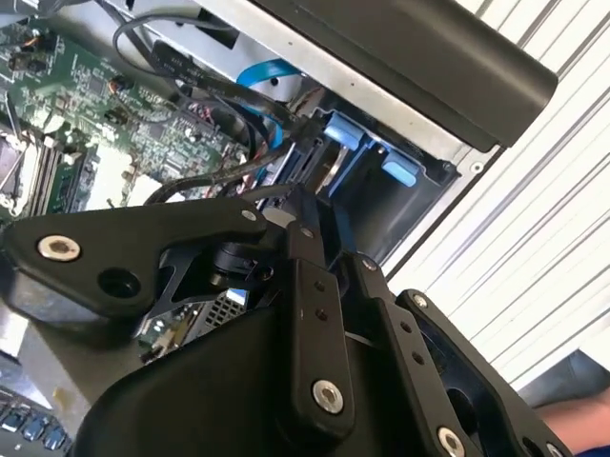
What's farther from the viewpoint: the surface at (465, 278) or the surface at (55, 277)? The surface at (465, 278).
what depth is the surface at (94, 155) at Approximately 34.1 centimetres.
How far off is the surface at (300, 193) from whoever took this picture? Approximately 15.5 centimetres.
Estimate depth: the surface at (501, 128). Approximately 14.4 centimetres.
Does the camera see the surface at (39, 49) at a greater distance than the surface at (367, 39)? Yes.
